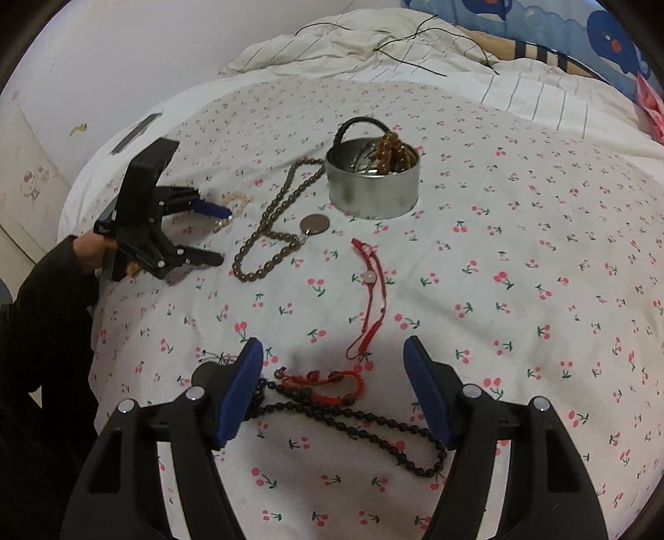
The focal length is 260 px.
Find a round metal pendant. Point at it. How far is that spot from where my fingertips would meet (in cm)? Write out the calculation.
Where the fingertips would meet: at (335, 353), depth ≈ 12.9 cm
Round metal pendant: at (314, 224), depth ≈ 21.3 cm
Forward = object depth - fingertip depth = 21.3 - 12.9 = 8.4 cm
Right of the fingertips ≈ -1.7 cm
Down from the fingertips ≈ -8.5 cm
Distance = √(forward² + right² + down²) = √(8.4² + (-1.7)² + (-8.5)²) = 12.1 cm
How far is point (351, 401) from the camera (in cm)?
13.5
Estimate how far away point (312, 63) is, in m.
0.512
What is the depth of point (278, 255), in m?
0.198
